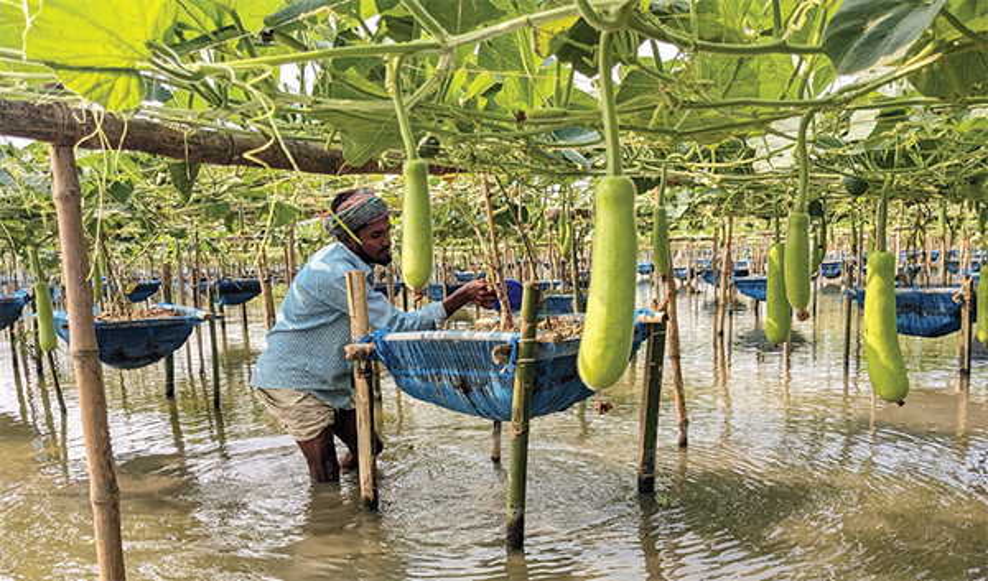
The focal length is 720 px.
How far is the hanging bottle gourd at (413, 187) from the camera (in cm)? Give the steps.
Edge pixels: (400, 57), (418, 290)
Actual size ≈ 32.6 cm
Size in the image = √((418 - 400)² + (290 - 57)²) = 234 px
Depth = focal length × actual size / size in the image = 720 × 32.6 / 234 = 100.3 cm
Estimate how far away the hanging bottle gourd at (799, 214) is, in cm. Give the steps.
Edge pixels: (807, 110), (802, 321)
Actual size ≈ 38.7 cm
Size in the image = √((807 - 802)² + (321 - 110)²) = 211 px
Depth = focal length × actual size / size in the image = 720 × 38.7 / 211 = 132.1 cm
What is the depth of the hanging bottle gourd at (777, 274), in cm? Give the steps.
Edge pixels: (777, 204), (772, 343)
Actual size ≈ 32.8 cm
Size in the image = √((777 - 772)² + (343 - 204)²) = 139 px
Depth = focal length × actual size / size in the image = 720 × 32.8 / 139 = 169.9 cm
